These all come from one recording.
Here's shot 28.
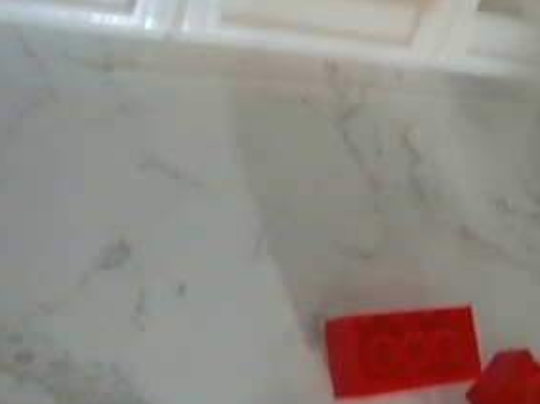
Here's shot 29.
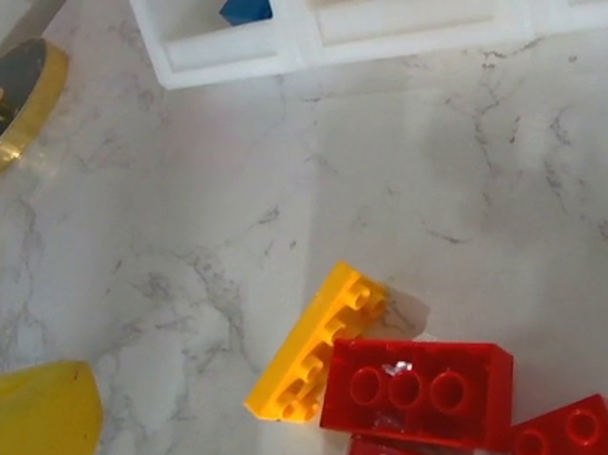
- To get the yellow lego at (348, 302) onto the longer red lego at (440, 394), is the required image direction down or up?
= down
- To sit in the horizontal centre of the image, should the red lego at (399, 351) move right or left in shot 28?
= left
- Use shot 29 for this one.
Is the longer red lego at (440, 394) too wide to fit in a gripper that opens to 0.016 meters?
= Yes.
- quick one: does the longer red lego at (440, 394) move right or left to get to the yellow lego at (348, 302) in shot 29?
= left
